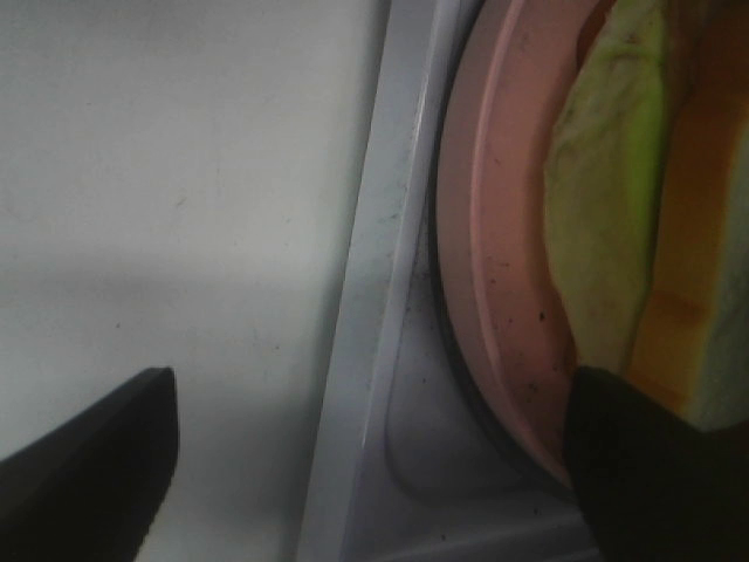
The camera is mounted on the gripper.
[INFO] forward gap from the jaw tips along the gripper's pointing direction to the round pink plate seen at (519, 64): 8.2 centimetres.
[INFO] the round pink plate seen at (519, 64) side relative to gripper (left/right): Right.
